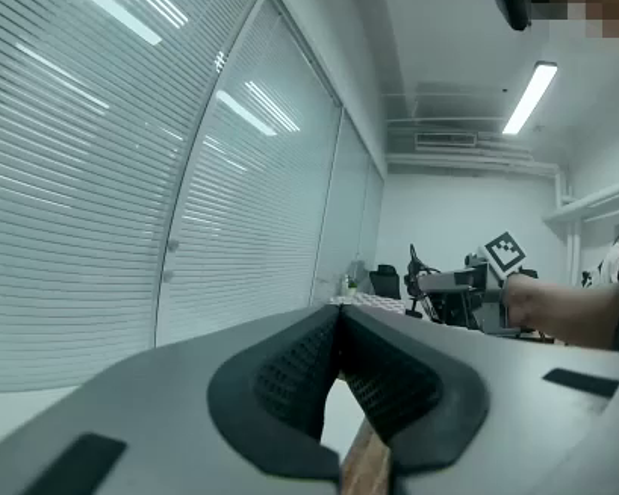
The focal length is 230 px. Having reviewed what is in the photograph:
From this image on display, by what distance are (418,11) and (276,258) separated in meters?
2.71

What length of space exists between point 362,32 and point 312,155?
1809 millimetres

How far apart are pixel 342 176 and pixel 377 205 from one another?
1.85 m

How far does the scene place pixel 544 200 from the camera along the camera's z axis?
295.8cm

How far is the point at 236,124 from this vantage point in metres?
0.86

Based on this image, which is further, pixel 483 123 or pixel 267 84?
pixel 483 123

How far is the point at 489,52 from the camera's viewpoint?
151.8 centimetres

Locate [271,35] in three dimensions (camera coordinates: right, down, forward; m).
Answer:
(-0.233, -1.053, 0.853)

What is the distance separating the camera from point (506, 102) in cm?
216.6

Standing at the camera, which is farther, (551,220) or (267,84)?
(551,220)

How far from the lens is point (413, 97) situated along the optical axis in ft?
8.85

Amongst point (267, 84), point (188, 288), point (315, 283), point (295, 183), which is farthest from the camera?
point (315, 283)

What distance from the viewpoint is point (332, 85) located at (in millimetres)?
1472

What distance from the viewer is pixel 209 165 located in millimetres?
800

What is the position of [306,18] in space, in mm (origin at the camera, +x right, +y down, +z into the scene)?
(-67, -1364, 960)

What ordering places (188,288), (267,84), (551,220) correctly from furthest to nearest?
1. (551,220)
2. (267,84)
3. (188,288)

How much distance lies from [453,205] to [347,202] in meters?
2.61

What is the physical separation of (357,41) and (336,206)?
1757 mm

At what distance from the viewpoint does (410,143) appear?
11.575ft

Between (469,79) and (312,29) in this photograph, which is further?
(469,79)

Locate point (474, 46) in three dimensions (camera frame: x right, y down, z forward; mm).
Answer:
(1849, -2216, 1525)

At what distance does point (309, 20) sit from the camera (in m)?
0.99

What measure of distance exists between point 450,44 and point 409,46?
1.620ft
